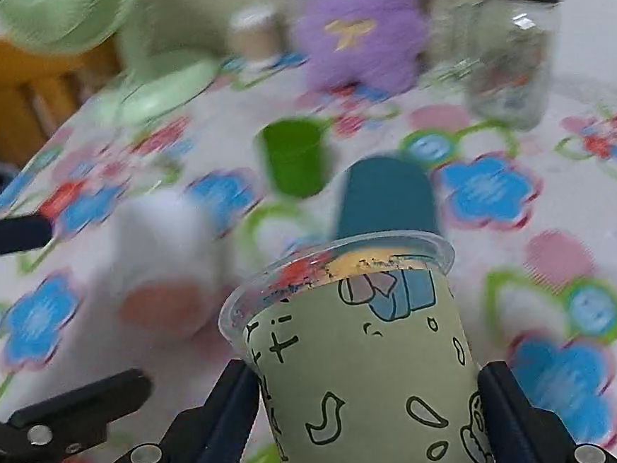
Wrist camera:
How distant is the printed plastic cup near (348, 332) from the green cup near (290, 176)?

approximately 24 cm

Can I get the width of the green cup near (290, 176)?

approximately 4 cm

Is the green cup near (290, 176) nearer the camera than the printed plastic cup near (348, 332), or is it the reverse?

the printed plastic cup

